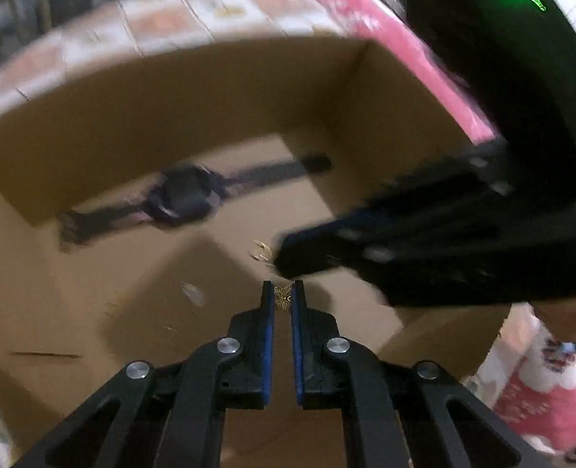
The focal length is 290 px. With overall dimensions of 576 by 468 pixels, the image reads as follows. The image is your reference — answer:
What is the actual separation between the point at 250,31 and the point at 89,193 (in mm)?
294

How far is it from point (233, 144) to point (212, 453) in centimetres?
23.0

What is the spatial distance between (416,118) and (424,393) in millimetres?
203

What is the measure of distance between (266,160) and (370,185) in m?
0.103

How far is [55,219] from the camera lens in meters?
0.166

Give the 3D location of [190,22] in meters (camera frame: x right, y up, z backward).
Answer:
(-0.132, 0.283, -0.299)

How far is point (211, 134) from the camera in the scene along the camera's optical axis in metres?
0.211

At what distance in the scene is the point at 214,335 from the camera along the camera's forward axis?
0.591 ft

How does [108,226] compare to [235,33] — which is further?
[235,33]

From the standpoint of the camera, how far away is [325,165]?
26.0 cm

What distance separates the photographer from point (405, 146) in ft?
0.726

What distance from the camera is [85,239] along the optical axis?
170mm

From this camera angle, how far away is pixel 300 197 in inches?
9.44

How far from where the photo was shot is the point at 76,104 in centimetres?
11.3

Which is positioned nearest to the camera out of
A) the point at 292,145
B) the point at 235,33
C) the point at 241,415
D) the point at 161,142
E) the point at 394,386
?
the point at 394,386

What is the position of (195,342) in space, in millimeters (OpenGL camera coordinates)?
(-60, -72, -174)

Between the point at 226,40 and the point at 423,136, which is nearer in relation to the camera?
the point at 226,40
